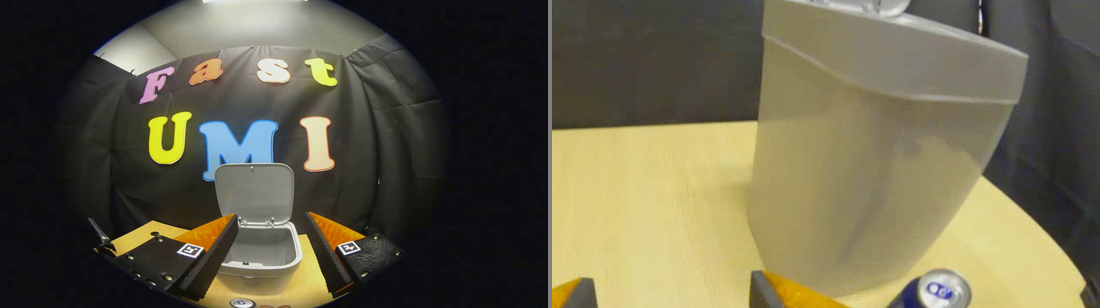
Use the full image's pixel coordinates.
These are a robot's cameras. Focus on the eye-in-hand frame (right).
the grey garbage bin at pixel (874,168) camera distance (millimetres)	236
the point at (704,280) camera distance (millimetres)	323
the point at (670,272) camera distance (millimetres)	314
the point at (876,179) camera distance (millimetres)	241
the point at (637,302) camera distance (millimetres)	266
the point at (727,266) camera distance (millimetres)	352
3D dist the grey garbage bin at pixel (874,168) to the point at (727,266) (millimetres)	225
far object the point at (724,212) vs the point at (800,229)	point at (724,212)
